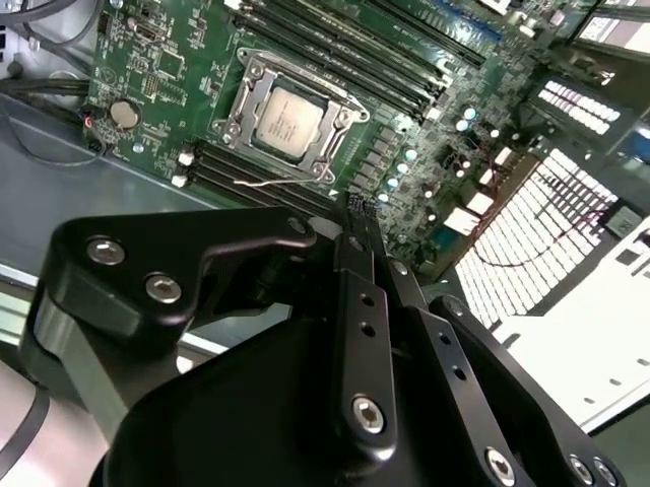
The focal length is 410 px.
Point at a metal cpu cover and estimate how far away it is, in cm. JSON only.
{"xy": [310, 137], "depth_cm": 30.0}
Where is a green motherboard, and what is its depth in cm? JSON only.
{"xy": [384, 100], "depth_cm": 28.6}
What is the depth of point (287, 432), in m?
0.063
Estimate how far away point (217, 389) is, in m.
0.064
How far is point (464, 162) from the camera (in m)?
0.300
